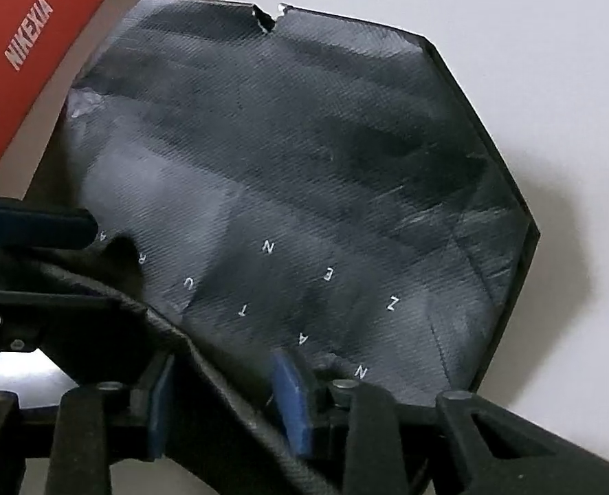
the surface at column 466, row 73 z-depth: 217 mm
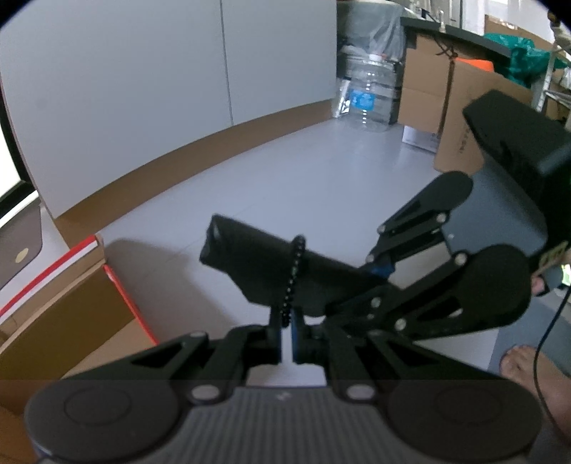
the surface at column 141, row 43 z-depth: 310 mm
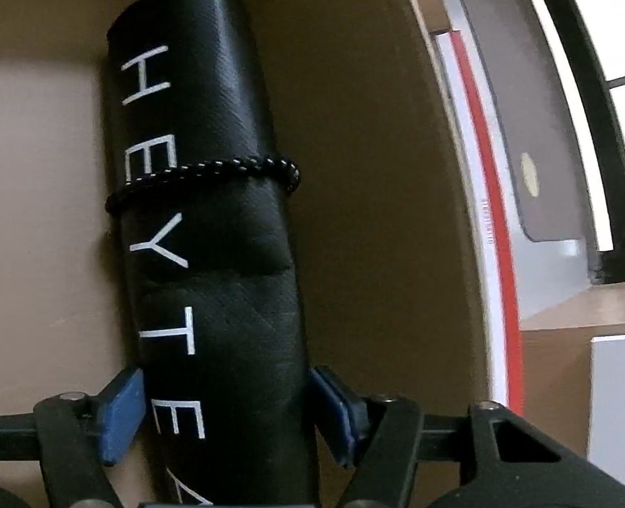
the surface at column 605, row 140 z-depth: 696 mm
